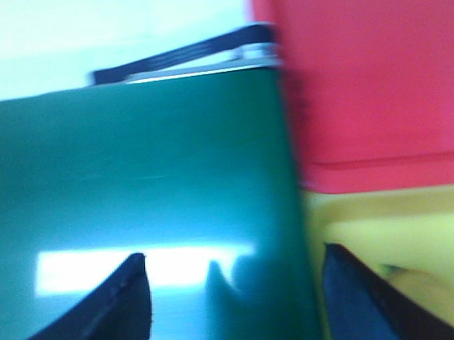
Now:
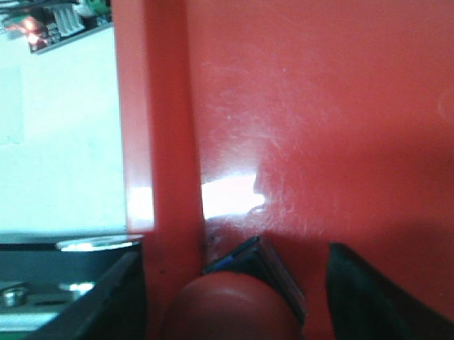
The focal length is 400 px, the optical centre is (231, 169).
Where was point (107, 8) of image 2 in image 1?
out of view
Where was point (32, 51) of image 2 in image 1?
out of view
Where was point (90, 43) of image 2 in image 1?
out of view
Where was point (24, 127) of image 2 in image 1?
[164, 30]
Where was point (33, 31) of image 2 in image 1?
out of view
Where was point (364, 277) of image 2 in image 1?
on the gripper
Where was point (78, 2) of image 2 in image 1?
out of view
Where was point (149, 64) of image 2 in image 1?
out of view
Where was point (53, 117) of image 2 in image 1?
[185, 23]
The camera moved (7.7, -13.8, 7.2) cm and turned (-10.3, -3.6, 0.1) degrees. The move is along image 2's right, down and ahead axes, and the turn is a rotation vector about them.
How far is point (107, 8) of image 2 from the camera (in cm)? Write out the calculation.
Match in image 1: out of view, so can't triangulate
Estimated depth ≈ 20.3 cm
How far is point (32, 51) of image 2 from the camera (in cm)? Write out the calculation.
Match in image 1: out of view, so can't triangulate
Estimated depth ≈ 21.4 cm
